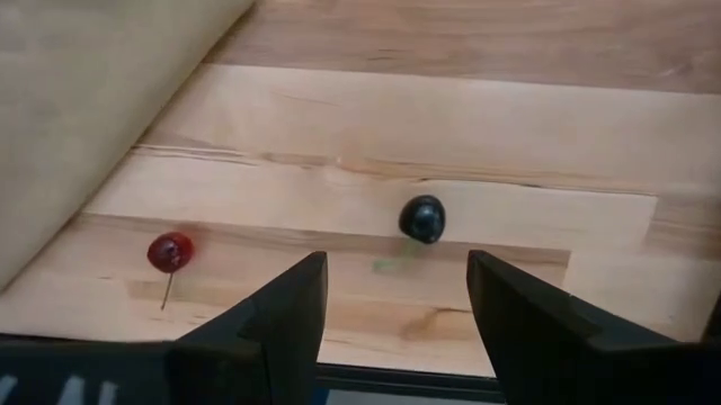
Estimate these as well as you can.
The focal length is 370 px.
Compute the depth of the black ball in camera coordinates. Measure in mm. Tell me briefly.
From the viewpoint of this photo, the black ball is 187 millimetres away.
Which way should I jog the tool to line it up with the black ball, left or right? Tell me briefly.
In the photo, the black ball is found to the right of the gripper.
